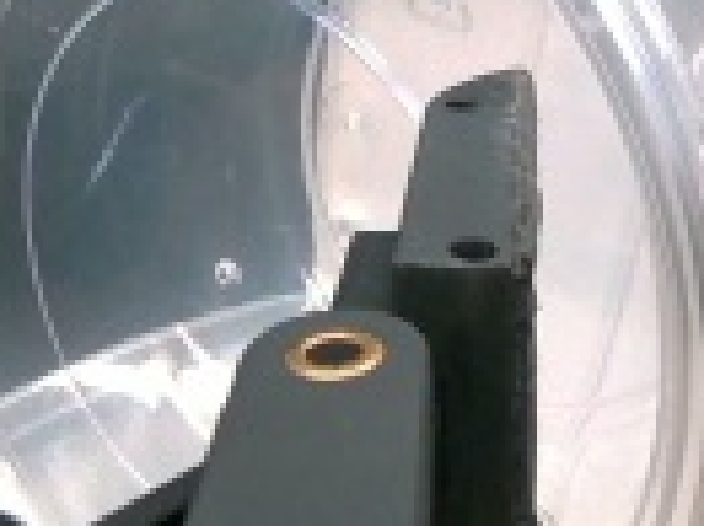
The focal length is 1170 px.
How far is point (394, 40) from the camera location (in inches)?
6.62

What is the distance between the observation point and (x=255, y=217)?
0.189 metres

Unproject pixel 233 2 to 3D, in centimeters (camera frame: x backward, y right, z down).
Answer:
(-16.6, -1.6, -3.7)

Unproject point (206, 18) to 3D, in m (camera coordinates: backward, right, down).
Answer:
(-0.167, -0.020, -0.035)

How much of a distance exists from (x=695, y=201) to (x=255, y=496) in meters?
0.058

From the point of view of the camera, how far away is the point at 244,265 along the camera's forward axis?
194 millimetres

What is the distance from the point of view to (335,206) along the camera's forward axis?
0.188m

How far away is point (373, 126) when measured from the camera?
0.178 meters

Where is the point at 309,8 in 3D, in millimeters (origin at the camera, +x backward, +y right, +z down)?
(-166, -6, -36)

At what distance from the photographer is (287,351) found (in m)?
0.070

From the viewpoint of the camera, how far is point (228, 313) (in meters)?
0.197

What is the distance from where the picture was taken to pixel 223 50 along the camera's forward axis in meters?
0.171

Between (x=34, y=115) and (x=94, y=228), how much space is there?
2.1 cm

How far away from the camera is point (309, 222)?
0.627ft
